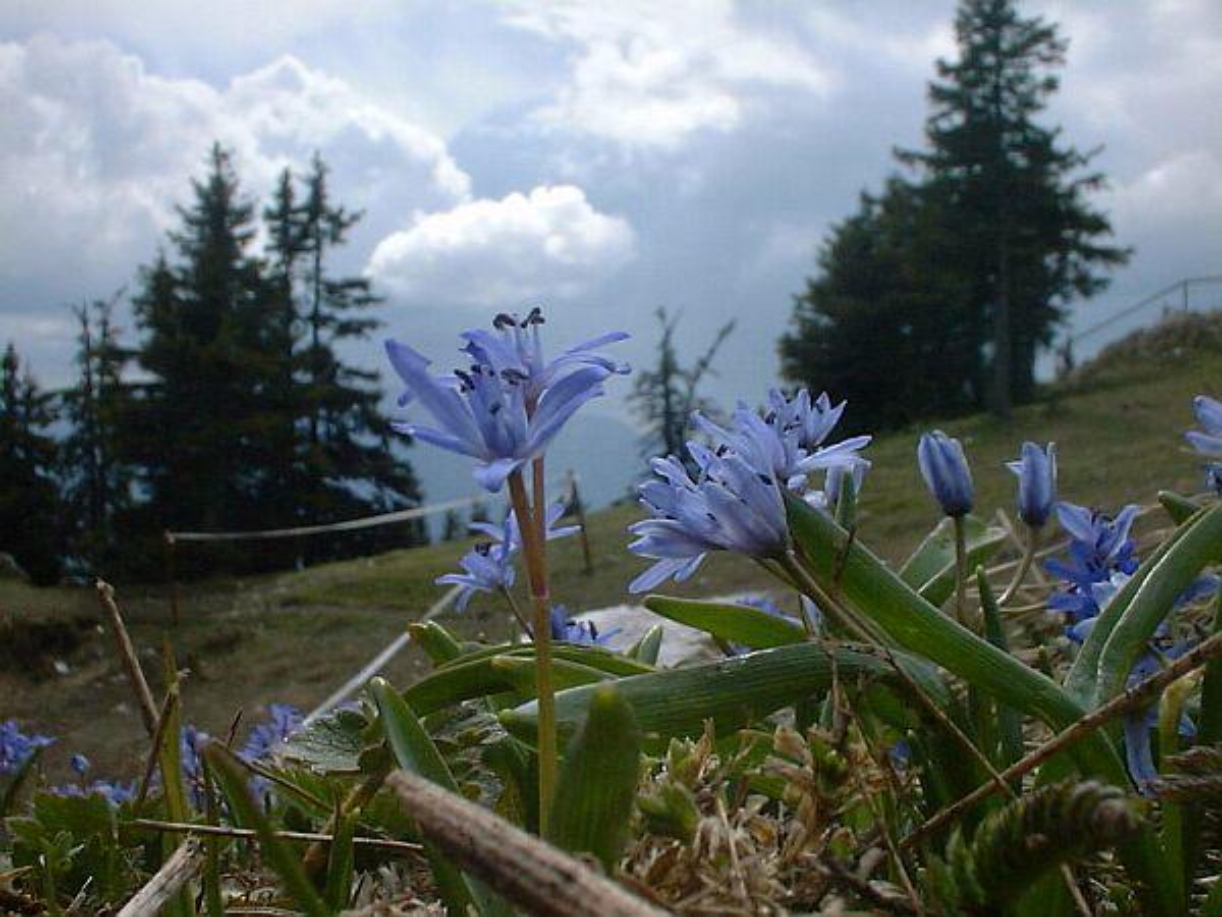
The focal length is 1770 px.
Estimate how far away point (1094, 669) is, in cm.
31.6
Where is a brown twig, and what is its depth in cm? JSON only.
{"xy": [280, 834], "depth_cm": 30.1}
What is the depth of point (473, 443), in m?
0.270
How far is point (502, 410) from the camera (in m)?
0.272
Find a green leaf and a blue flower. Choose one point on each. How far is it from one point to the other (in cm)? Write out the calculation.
Green leaf: pixel (721, 689), depth ≈ 29.6 cm
Blue flower: pixel (497, 404), depth ≈ 27.1 cm
Gap across the image ≈ 5.9 cm
Depth gap = 29.6 - 27.1 = 2.5 cm
Total distance = √(gap across the image² + depth gap²) = √(5.9² + 2.5²) = 6.4 cm
